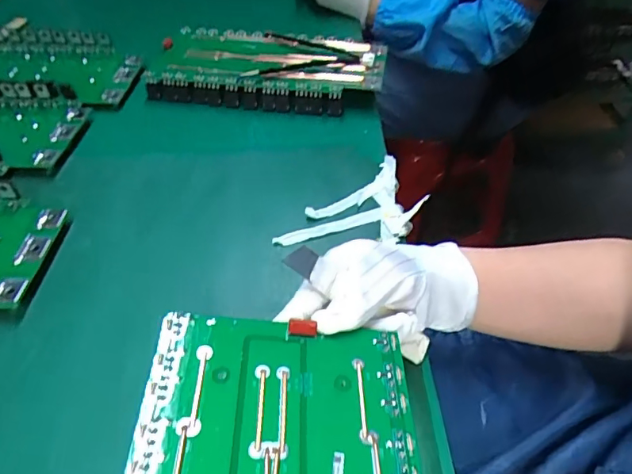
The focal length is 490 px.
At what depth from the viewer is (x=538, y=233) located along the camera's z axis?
66.49 inches

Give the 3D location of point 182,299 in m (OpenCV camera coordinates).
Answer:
(-0.110, 0.051, 0.406)

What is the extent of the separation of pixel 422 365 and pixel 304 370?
4.67 inches

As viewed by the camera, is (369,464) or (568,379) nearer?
(369,464)

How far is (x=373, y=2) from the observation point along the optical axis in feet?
2.507

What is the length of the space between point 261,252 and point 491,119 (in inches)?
26.24

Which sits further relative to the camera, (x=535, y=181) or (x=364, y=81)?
(x=535, y=181)

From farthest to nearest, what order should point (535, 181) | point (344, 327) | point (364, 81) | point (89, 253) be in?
point (535, 181), point (364, 81), point (89, 253), point (344, 327)

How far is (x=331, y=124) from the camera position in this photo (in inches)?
22.56

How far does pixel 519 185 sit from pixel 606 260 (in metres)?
1.306

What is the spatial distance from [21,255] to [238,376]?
25.5 cm

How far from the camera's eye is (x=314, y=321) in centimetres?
29.0

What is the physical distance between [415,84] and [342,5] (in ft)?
0.598

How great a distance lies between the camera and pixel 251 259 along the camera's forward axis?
436 millimetres

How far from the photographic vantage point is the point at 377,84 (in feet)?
1.879

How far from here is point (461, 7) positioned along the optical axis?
2.483 feet

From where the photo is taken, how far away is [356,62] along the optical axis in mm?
593

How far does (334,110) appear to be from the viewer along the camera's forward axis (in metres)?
0.579

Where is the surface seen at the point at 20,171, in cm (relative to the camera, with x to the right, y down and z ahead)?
(-29.8, -6.6, 49.6)

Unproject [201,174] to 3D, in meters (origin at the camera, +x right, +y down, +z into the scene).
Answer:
(-0.119, -0.064, 0.508)

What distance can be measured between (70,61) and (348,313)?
1.822ft

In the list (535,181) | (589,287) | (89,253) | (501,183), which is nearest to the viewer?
(589,287)
